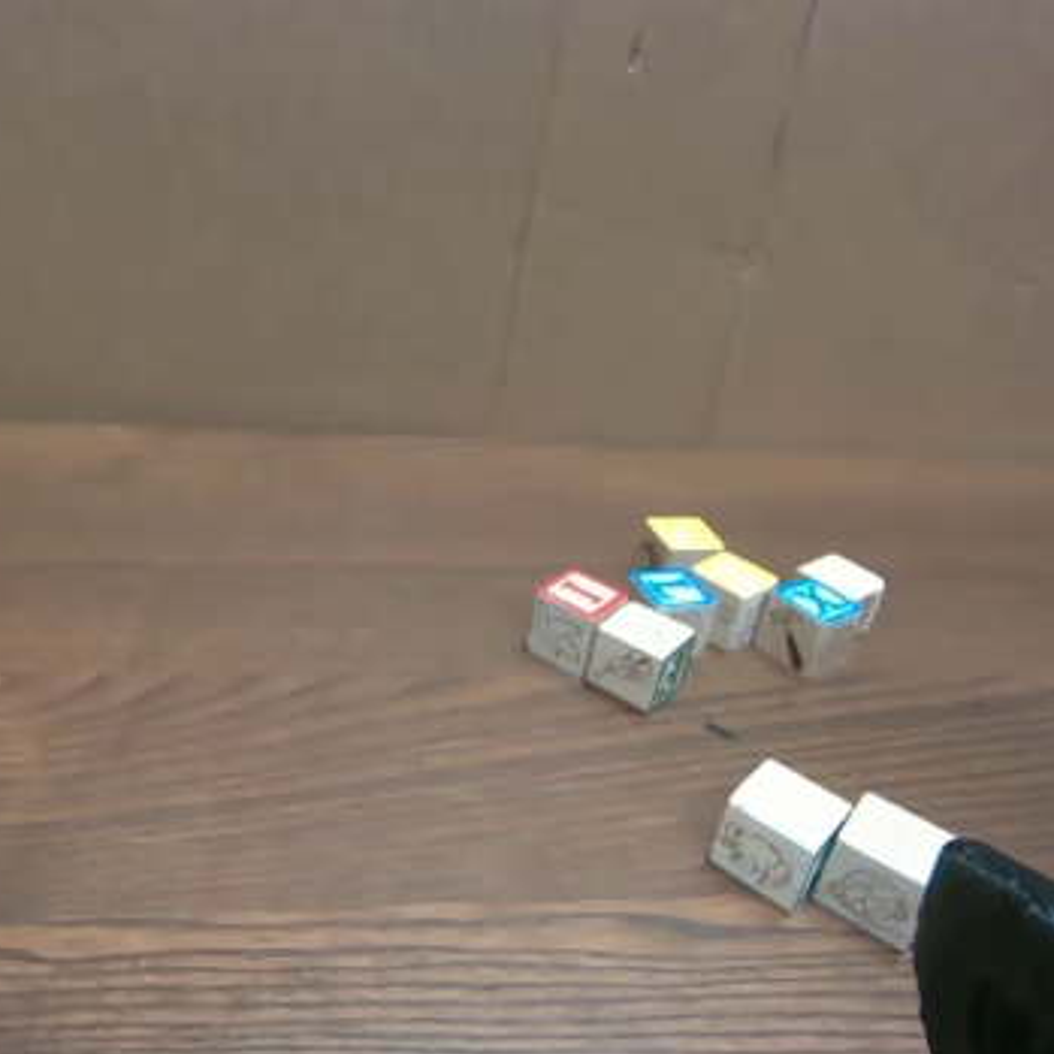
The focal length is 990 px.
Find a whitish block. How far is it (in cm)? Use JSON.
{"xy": [786, 813], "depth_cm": 31.4}
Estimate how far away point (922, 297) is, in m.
0.626
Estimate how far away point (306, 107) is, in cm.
53.7
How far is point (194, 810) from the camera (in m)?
0.333
